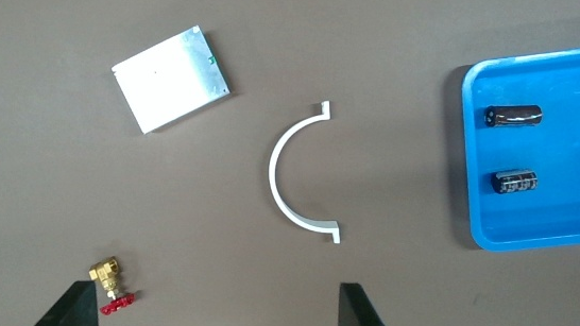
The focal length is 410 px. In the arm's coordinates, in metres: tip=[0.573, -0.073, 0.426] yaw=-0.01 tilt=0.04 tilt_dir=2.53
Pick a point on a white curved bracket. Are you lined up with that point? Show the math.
White curved bracket: pixel (319, 225)
Where the gripper would land: (246, 173)
Offset right in the picture ~ 0.102 m
Offset up in the picture ~ -0.073 m
Picture right, in the arm's axes = (cos(yaw), sin(yaw)) = (cos(-0.01), sin(-0.01)) = (1.000, -0.010)
Picture up, in the arm's axes = (-sin(yaw), cos(yaw)) = (0.010, 1.000)
Move = offset right * picture right + offset up * picture up = 0.102 * (1.000, -0.010) + (-0.073) * (0.010, 1.000) = (0.101, -0.074) m
New position = tip + move = (0.573, -0.073) + (0.101, -0.074) = (0.674, -0.147) m
Length of the move = sqrt(0.101**2 + (-0.074)**2) = 0.125 m
Lined up (within 0.02 m)? 0.125 >= 0.02, so no
